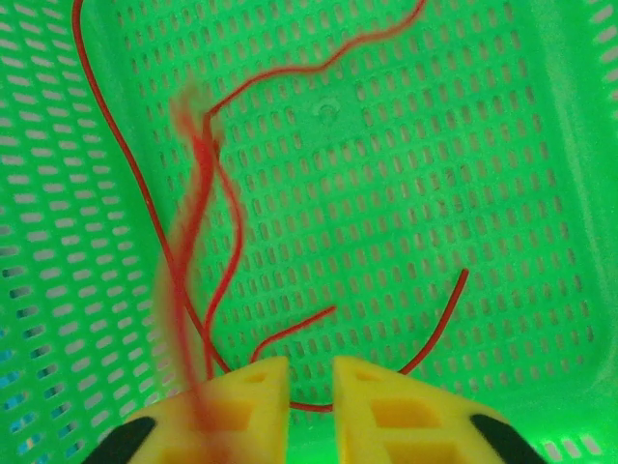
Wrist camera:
how much further does the gripper need to advance to be level with the green basket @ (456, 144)
I need it in inches. Roughly is fine. Just the number.
Answer:
4
From the camera's perspective on the wrist, up or down to point at the green basket?
Answer:
up
Test item: indicate whether the green basket is located left or right of the gripper.
Answer:
right
